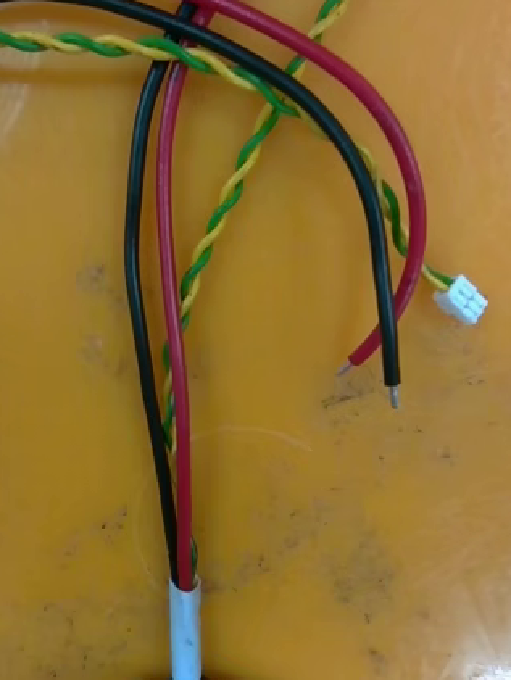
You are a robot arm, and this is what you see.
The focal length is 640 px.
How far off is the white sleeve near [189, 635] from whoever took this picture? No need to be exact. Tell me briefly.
Somewhere near 0.09 m.
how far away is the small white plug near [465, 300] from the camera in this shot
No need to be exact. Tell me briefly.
That's 0.08 m.
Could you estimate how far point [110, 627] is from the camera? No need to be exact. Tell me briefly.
About 0.09 m.
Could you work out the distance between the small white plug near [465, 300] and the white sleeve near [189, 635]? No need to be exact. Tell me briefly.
roughly 0.06 m
